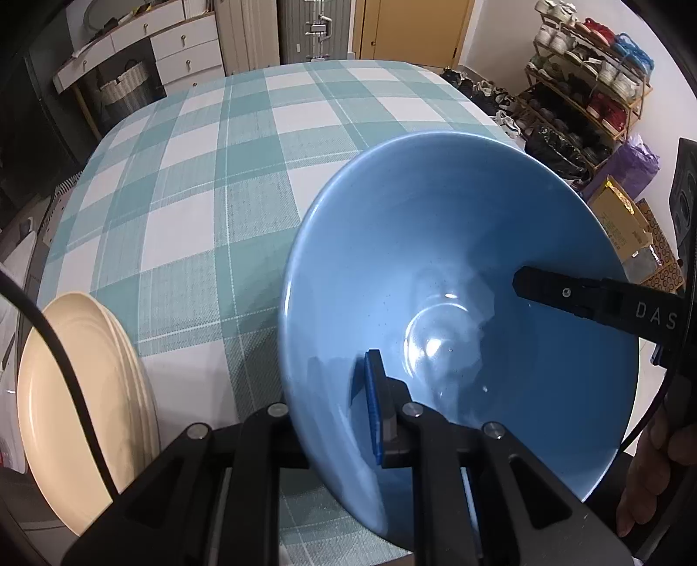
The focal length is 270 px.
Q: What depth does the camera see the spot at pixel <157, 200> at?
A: 8.5 inches from the camera.
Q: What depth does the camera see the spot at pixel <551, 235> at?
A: 4.6 inches from the camera.
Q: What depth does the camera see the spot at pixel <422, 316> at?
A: 6.1 inches from the camera.
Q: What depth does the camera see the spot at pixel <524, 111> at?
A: 43.5 inches from the camera.
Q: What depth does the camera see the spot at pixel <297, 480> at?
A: 5.2 inches from the camera.
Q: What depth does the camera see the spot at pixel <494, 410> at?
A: 5.4 inches from the camera.
